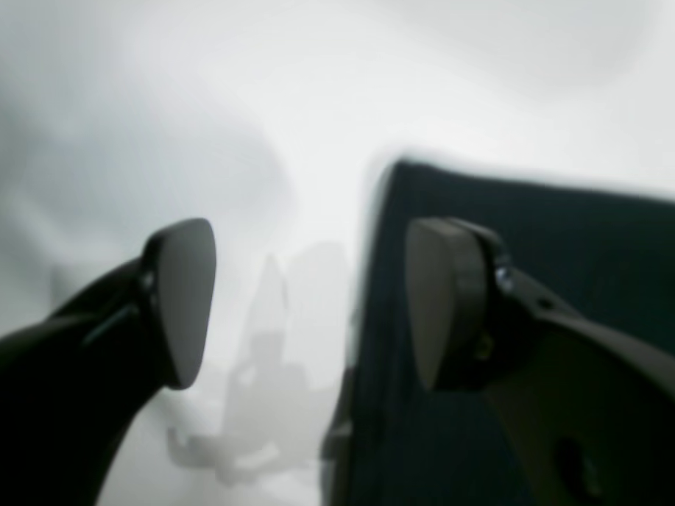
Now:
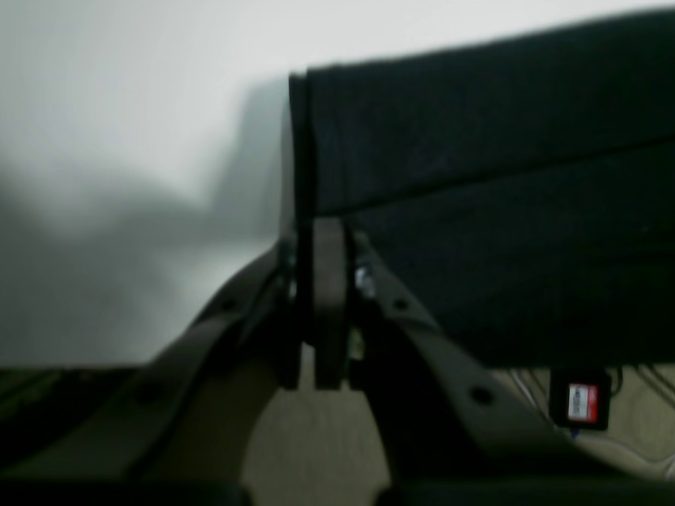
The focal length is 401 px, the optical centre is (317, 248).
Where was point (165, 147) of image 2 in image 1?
out of view
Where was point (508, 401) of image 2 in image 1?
on the gripper
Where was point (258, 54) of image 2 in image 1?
out of view
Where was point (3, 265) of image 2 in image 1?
out of view
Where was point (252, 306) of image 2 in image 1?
on the gripper
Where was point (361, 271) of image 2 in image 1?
on the gripper
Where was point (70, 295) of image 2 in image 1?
out of view
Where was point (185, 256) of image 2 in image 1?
out of view
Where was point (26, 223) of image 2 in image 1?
out of view
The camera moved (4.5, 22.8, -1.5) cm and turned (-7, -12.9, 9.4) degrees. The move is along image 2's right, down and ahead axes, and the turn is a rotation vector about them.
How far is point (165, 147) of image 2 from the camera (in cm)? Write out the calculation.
Match in image 1: out of view, so can't triangulate
Depth by eye ≈ 23.2 cm
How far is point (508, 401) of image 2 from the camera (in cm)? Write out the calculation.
Match in image 1: it moves with the camera, so can't triangulate
Depth by eye ≈ 6.1 cm
